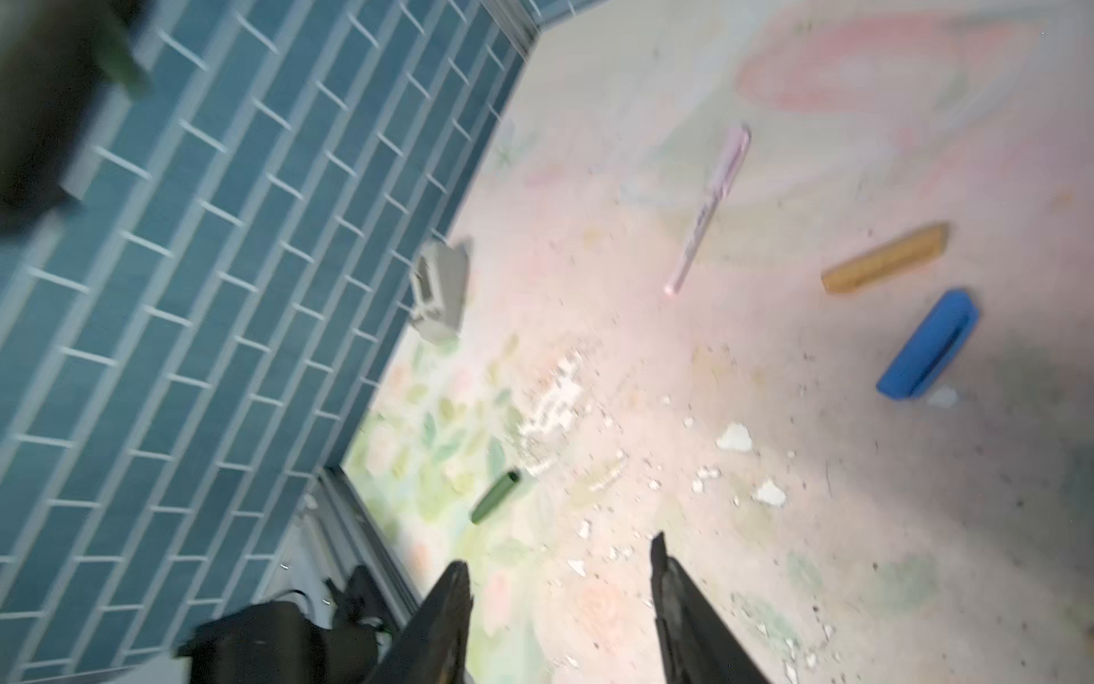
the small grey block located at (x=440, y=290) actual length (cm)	12.2
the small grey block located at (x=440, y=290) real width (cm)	7.1
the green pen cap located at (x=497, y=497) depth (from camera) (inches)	13.6
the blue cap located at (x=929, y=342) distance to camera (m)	0.196
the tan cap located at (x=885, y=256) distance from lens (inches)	8.7
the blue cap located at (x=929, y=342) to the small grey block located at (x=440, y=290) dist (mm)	445
